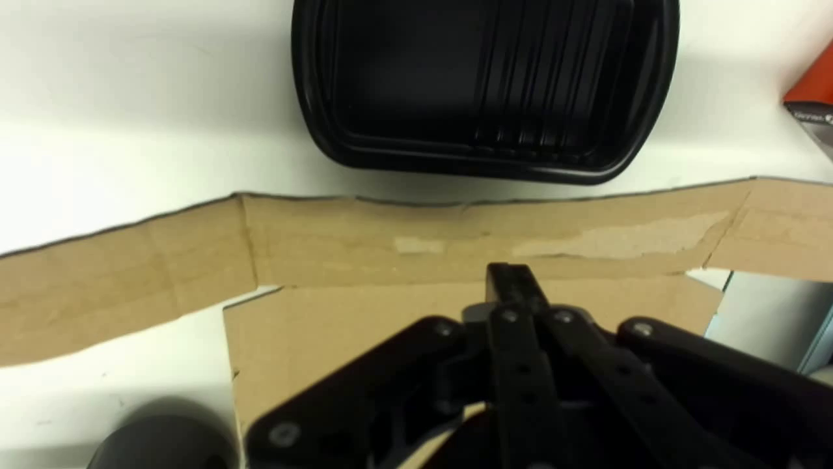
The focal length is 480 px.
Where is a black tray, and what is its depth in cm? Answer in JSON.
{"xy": [455, 85], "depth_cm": 33.5}
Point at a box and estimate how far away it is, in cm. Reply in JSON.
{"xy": [384, 300], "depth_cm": 23.3}
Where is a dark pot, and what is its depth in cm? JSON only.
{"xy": [163, 446], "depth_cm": 34.3}
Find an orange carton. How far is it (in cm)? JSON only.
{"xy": [815, 85], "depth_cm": 36.2}
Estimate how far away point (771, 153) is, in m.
0.402
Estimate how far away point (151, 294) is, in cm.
18.1
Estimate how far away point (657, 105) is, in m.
0.329
